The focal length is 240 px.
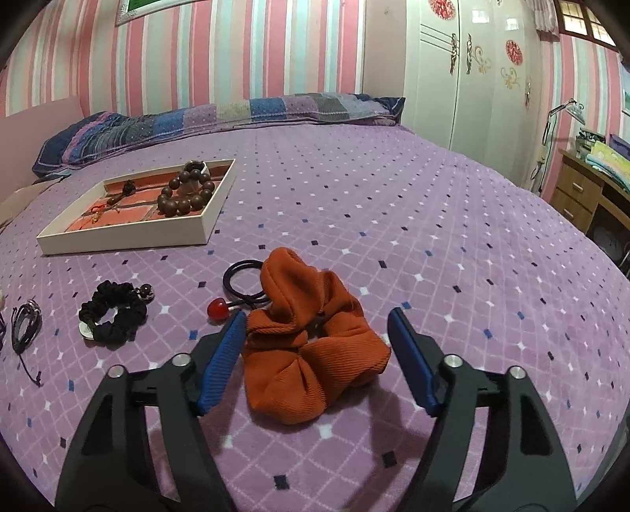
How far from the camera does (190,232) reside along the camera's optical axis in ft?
0.781

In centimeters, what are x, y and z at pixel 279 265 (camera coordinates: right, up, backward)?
(-1.8, -0.8, -12.5)

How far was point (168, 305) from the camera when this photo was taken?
16.9 centimetres

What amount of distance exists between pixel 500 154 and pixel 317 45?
1.636 metres

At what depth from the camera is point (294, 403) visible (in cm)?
9.6

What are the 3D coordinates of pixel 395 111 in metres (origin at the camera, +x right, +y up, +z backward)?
(0.450, 0.775, -1.144)

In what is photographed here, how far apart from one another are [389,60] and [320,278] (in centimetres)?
160.9

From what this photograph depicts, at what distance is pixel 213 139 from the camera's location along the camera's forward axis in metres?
0.789

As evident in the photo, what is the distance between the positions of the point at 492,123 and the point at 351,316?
6.399 feet

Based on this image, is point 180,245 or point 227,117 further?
point 227,117

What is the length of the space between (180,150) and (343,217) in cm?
68.3

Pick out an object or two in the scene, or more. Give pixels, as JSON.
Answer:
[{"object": "orange scrunchie", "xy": [310, 342]}]

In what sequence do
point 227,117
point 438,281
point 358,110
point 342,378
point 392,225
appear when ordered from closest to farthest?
point 342,378 → point 438,281 → point 392,225 → point 227,117 → point 358,110

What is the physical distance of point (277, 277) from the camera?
0.398 ft

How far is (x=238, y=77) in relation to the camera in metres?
1.336

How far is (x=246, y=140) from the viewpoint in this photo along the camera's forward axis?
0.724 meters

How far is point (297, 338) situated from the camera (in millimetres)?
121

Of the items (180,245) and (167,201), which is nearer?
(180,245)
